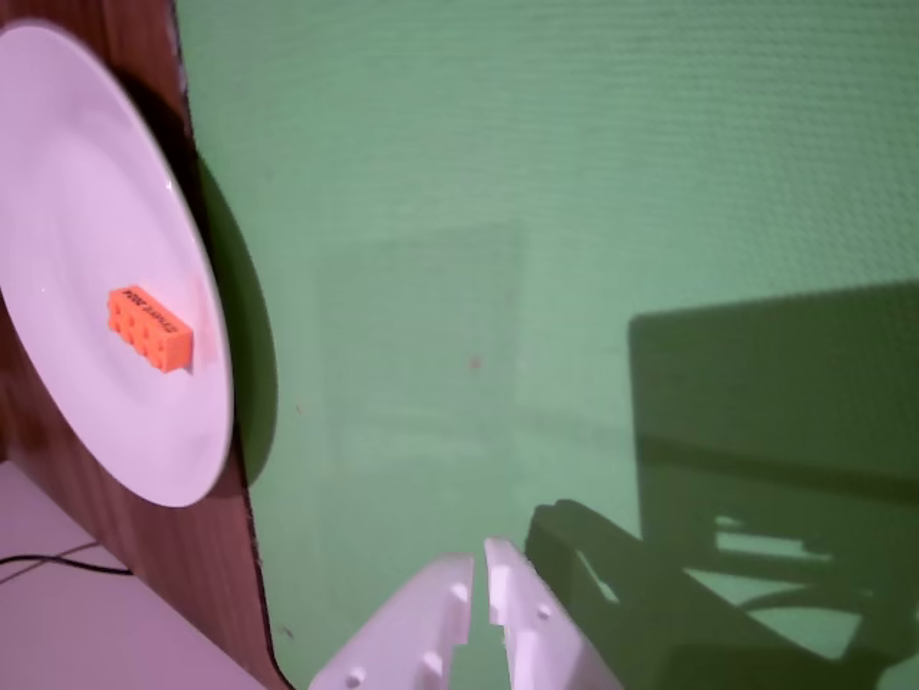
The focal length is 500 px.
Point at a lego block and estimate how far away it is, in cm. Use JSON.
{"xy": [145, 324], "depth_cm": 18.6}
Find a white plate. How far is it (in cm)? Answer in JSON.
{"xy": [96, 222], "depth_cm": 21.0}
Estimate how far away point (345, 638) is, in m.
0.212
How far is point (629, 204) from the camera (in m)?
0.093
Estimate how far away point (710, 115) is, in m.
0.082
